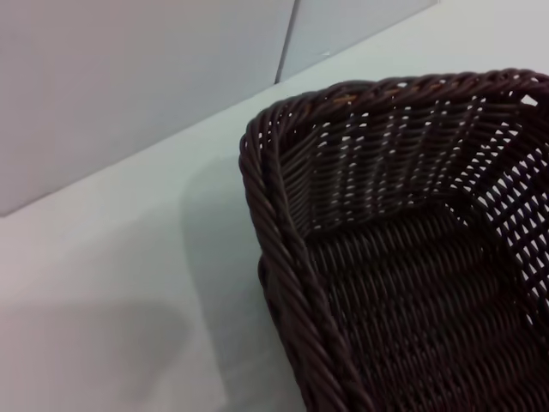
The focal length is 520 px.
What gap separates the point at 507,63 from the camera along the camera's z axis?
52.9 cm

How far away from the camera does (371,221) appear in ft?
1.354

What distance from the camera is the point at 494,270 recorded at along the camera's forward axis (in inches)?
16.26

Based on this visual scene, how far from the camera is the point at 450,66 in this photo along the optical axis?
0.519 meters

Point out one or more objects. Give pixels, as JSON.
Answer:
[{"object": "basket", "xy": [283, 172]}]
